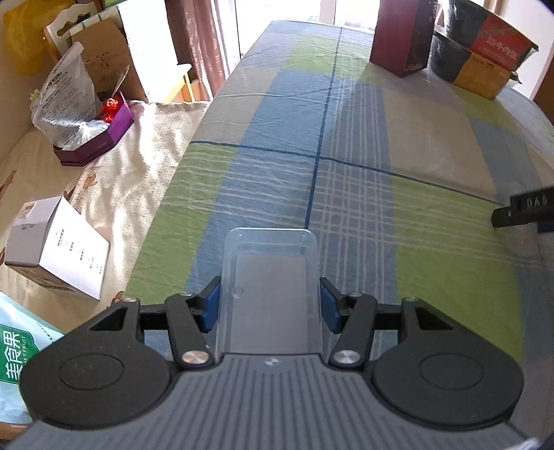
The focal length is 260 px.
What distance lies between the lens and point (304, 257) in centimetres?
14.1

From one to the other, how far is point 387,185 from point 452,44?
0.330 m

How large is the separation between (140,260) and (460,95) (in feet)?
1.666

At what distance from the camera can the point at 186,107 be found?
0.715 m

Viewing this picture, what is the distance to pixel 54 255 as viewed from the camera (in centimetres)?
30.6

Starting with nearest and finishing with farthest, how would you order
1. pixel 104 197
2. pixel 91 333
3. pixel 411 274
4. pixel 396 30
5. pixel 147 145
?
pixel 91 333, pixel 411 274, pixel 396 30, pixel 104 197, pixel 147 145

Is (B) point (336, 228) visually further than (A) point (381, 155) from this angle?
No

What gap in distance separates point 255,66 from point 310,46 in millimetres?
128

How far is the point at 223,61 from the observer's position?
125.8cm

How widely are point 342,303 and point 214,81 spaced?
151.3cm

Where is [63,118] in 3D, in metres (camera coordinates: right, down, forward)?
(-0.686, -0.339, 0.591)

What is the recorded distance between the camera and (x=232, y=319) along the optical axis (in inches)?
4.78

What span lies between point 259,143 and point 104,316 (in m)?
0.205

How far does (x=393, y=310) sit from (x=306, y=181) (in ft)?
0.472

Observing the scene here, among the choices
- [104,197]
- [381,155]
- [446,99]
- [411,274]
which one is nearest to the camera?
[411,274]

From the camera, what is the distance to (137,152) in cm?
62.4

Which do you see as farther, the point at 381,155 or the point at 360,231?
the point at 381,155

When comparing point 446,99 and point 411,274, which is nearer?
point 411,274

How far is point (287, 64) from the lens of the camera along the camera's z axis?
329 mm

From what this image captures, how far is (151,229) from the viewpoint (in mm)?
193

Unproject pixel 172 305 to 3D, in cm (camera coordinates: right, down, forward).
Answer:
(-3.8, 3.2, 9.0)

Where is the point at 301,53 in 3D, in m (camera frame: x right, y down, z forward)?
(0.047, -0.272, 0.353)

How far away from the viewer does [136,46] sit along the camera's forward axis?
663 mm
